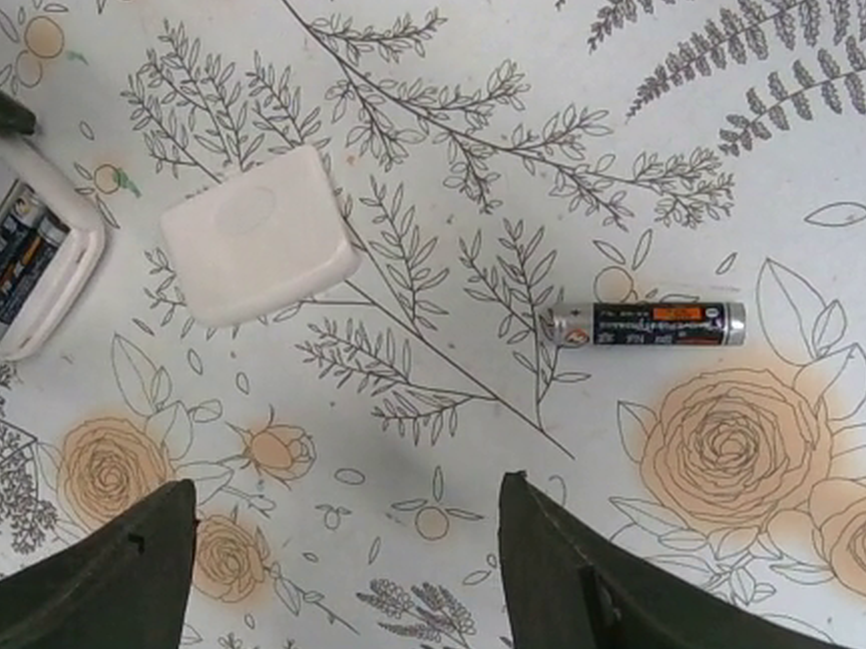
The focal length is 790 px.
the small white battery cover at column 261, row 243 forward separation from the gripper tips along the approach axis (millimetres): 80
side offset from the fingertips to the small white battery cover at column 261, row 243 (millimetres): 23 to the left
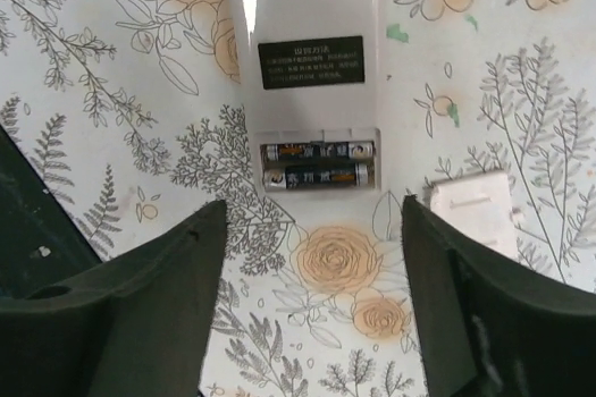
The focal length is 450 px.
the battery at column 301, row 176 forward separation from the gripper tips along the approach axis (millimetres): 27
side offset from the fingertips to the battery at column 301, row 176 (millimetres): 6 to the left
